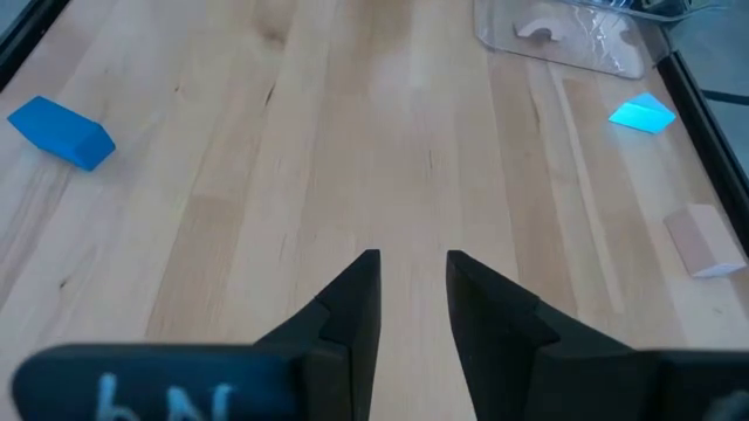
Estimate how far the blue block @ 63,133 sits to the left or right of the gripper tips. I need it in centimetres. 25.6 cm left
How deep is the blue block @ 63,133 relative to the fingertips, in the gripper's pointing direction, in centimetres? About 19.8 cm
